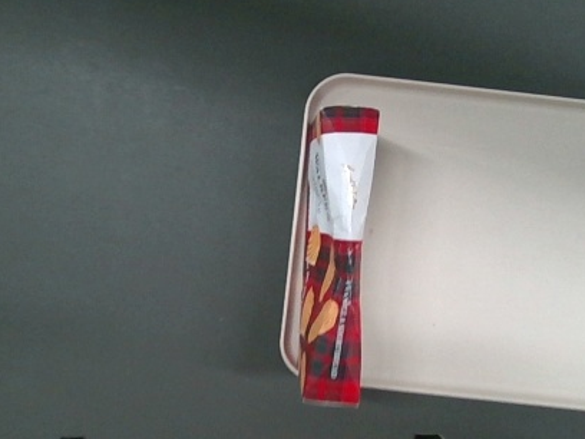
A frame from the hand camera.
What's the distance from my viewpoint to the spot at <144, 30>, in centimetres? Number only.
48.7

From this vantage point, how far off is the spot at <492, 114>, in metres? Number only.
0.483

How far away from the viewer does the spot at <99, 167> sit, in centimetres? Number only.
49.1

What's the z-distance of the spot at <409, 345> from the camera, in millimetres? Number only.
489

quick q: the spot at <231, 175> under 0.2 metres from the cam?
No.

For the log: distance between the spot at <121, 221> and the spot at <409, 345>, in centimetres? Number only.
27.8

